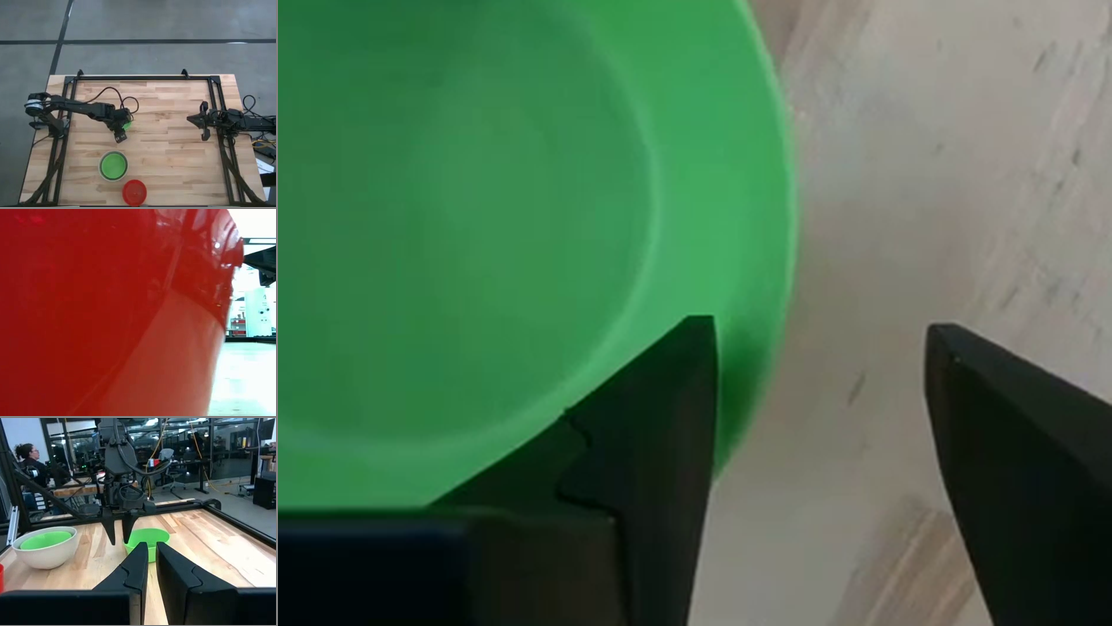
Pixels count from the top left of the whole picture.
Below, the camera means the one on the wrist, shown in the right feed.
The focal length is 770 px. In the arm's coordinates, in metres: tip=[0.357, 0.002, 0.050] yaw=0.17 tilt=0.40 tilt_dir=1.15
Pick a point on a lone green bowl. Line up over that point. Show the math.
Lone green bowl: at (345, 141)
Going straight down, the gripper lands at: (762, 315)
Gap right in the image ≈ -0.073 m
Gap up in the image ≈ 0.033 m
Image right, in the arm's axes = (cos(yaw), sin(yaw)) = (cos(0.17), sin(0.17)) = (0.986, 0.169)
Image up, in the arm's axes = (-sin(yaw), cos(yaw)) = (-0.169, 0.986)
Move = gap right × image right + gap up × image up = -0.073 × (0.986, 0.169) + 0.033 × (-0.169, 0.986) = (-0.078, 0.020) m
Goal = tip + move = (0.357, 0.002) + (-0.078, 0.020) = (0.279, 0.022) m
Length of the move = √((-0.078)² + 0.020²) = 0.081 m
Lined up to begin with (within 0.02 m)? 0.081 ≥ 0.02, so no
